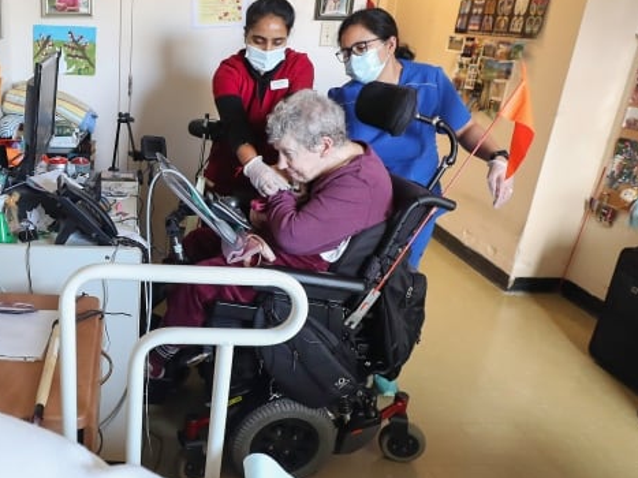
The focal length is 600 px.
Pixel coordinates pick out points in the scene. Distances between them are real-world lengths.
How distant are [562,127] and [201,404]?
2.40 meters

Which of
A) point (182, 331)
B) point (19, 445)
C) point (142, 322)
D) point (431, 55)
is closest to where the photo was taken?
point (19, 445)

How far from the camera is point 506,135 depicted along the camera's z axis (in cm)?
371

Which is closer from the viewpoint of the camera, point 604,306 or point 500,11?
point 604,306

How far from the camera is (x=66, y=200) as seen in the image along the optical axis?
1549 millimetres

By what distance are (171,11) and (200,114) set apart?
1.66 feet

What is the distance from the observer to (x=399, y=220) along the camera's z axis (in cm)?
166

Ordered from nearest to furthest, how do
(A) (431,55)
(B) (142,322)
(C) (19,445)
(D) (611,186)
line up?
(C) (19,445) < (B) (142,322) < (D) (611,186) < (A) (431,55)

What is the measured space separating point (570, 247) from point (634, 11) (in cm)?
125

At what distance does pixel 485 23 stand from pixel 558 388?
7.77 feet

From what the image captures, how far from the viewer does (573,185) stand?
3494mm

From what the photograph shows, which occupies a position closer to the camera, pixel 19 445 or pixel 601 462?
pixel 19 445

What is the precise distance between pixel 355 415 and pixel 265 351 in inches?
20.1

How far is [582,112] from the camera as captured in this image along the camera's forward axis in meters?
3.36

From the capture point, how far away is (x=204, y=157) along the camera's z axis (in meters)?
3.12

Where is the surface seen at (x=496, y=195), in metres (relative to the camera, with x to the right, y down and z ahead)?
(0.57, -0.14, 2.04)

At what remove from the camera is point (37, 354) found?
1.17 m

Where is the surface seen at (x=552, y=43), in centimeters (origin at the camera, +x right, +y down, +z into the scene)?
(121, -103, 340)

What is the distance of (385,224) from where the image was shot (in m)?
1.72

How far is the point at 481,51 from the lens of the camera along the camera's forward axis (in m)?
3.98

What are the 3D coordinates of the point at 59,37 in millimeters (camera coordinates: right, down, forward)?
(-1213, -943, 2691)

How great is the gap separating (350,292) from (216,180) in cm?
102

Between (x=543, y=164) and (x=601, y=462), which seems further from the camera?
(x=543, y=164)
